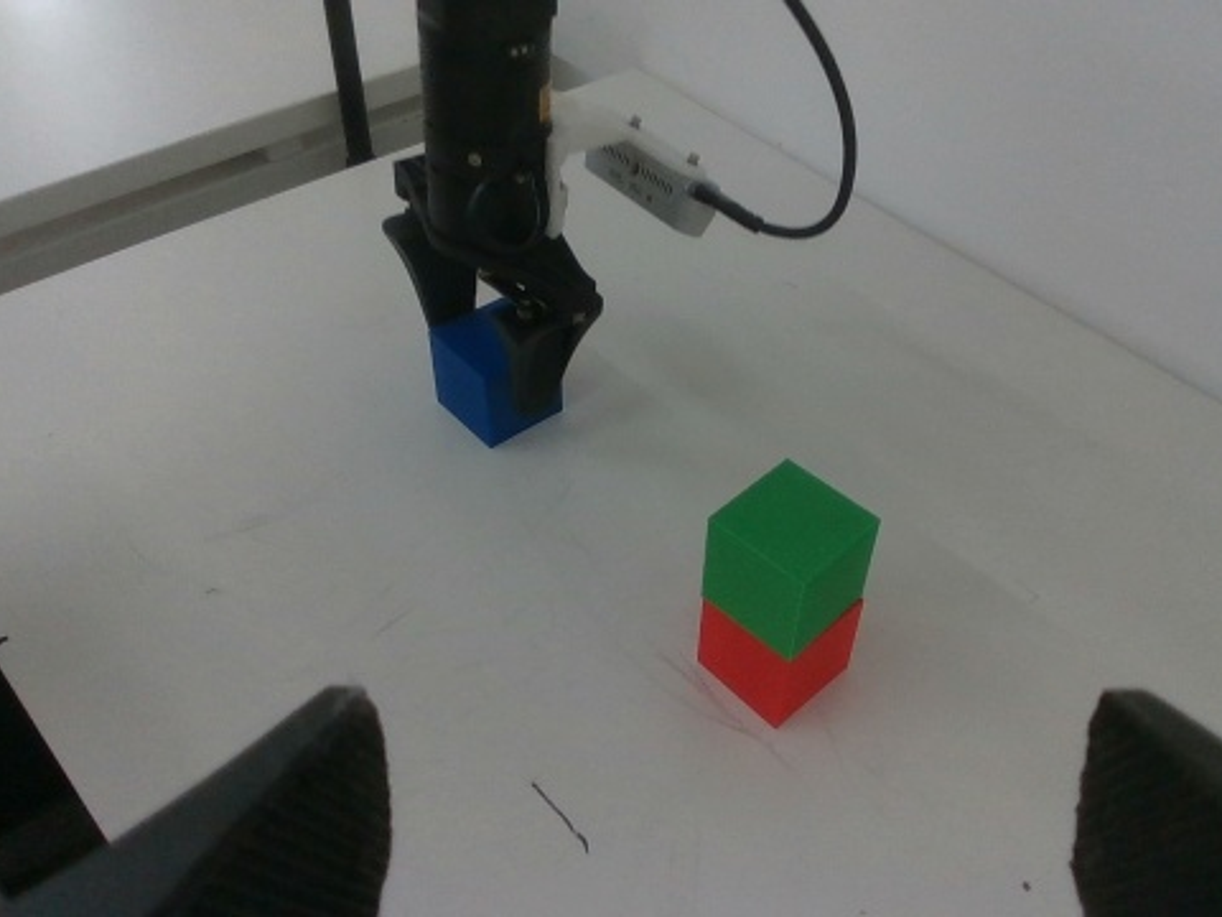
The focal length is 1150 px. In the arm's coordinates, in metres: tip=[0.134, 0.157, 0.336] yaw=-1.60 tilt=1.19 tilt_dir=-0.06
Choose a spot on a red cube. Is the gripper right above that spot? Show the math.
Red cube: at (772, 666)
Where the gripper would land: below the image
Offset right in the image ≈ 0.052 m
Offset up in the image ≈ 0.239 m
Image right, in the arm's axes = (cos(yaw), sin(yaw)) = (cos(-1.60), sin(-1.60)) = (-0.029, -1.000)
Image up, in the arm's axes = (-sin(yaw), cos(yaw)) = (1.000, -0.029)
Move = offset right × image right + offset up × image up = 0.052 × (-0.029, -1.000) + 0.239 × (1.000, -0.029) = (0.237, -0.059) m
Goal = tip + move = (0.134, 0.157) + (0.237, -0.059) = (0.371, 0.098) m
Length of the move = √(0.237² + (-0.059)²) = 0.244 m
Lined up (within 0.02 m)? 0.244 ≥ 0.02, so no
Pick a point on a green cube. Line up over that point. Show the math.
Green cube: at (793, 541)
Where the gripper would land: below the image
Offset right in the image ≈ 0.053 m
Offset up in the image ≈ 0.250 m
Image right, in the arm's axes = (cos(yaw), sin(yaw)) = (cos(-1.60), sin(-1.60)) = (-0.029, -1.000)
Image up, in the arm's axes = (-sin(yaw), cos(yaw)) = (1.000, -0.029)
Move = offset right × image right + offset up × image up = 0.053 × (-0.029, -1.000) + 0.250 × (1.000, -0.029) = (0.248, -0.060) m
Goal = tip + move = (0.134, 0.157) + (0.248, -0.060) = (0.382, 0.097) m
Length of the move = √(0.248² + (-0.060)²) = 0.255 m
Lined up before the move (within 0.02 m)? 0.255 ≥ 0.02, so no
